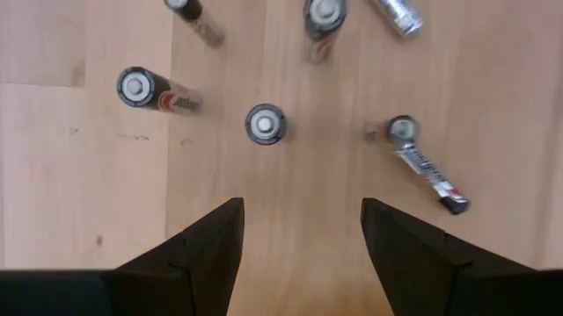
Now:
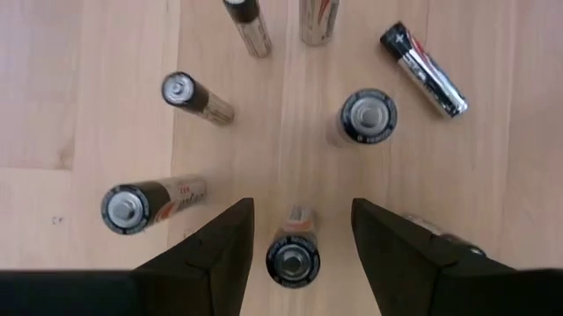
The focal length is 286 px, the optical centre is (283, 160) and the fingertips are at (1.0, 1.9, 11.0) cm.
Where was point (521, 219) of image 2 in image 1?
[463, 125]
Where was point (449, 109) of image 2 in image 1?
[406, 28]
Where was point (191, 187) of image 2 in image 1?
[188, 92]
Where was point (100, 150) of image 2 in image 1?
[108, 68]
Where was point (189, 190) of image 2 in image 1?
[186, 93]
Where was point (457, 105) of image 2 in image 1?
[413, 24]
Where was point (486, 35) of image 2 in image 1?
out of view
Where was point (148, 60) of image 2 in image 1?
out of view
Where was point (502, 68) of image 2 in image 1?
out of view
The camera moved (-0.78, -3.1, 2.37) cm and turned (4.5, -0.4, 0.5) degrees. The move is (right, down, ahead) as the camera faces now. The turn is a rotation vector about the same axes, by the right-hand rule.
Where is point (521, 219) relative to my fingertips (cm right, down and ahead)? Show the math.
In image 1: (463, 125)
Lens distortion: small
With the camera's turn undone = (463, 125) rotated by (-4.5, 0.4, -0.5) degrees = (464, 146)
Parallax in y = 146 - 219 = -73 px
Pixels from centre = 146 - 160 = -14 px
Depth = (focal length * move down - pixels from centre * move ahead) / parallax = (286 * (-3.1) - (-14) * 2.37) / (-73) = (-886.6 - (-33.18)) / (-73) = -853.42 / (-73) = 11.7 cm
Right of the camera ≈ 9.9 cm
Down from the camera ≈ 2.4 cm
Offset = (right, down, depth) - fingertips = (9.9, 2.4, 11.7) - (1.0, 1.9, 11.0) = (8.9, 0.5, 0.7) cm
Is that point where the fingertips would close? no
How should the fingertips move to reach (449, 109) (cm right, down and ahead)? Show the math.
In image 1: (406, 28)
Lens distortion: small
With the camera's turn undone = (406, 28) rotated by (-4.5, 0.4, -0.5) degrees = (403, 53)
Parallax in y = 53 - 109 = -56 px
Pixels from centre = 53 - 160 = -107 px
Depth = (focal length * move down - pixels from centre * move ahead) / parallax = (286 * (-3.1) - (-107) * 2.37) / (-56) = (-886.6 - (-253.59)) / (-56) = -633.01 / (-56) = 11.3 cm
Right of the camera = (x - centre x) * depth / focal length = (449 - 283) * 11.3 / 286 = 6.6 cm
Down from the camera = (y - centre y) * depth / focal length = (109 - 160) * 11.3 / 286 = -2.0 cm
Offset = (right, down, depth) - fingertips = (6.6, -2.0, 11.3) - (1.0, 1.9, 11.0) = (5.6, -3.9, 0.3) cm
Is that point where the fingertips would close? no
